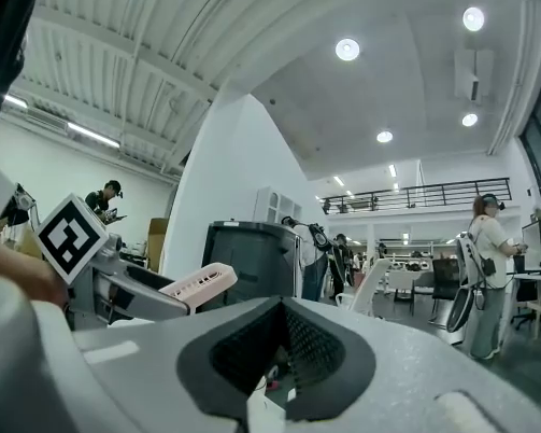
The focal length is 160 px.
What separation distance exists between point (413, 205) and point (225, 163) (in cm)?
590.0

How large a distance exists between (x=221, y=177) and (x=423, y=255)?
569.4 centimetres

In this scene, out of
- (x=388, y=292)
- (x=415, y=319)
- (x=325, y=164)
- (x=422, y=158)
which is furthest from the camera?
(x=325, y=164)

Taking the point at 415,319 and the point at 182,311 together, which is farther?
the point at 415,319

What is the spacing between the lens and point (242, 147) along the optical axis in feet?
7.83

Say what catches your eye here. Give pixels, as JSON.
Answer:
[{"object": "basket", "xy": [197, 284]}]

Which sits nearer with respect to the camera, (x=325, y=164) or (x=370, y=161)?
(x=370, y=161)

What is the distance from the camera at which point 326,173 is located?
7.08m

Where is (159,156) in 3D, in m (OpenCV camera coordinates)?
(-2.517, -1.354, 3.241)

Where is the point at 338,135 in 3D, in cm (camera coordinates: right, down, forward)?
(239.5, -293.9, 524.4)

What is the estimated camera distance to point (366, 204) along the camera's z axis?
18.000ft

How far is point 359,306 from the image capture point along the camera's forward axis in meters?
0.76

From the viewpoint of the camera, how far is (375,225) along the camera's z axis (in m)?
4.89

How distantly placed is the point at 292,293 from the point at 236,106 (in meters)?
1.63

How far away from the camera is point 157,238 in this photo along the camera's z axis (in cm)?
181.4

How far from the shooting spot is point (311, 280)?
5.223 ft

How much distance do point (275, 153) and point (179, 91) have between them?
189.8 centimetres

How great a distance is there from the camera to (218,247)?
3.506 feet
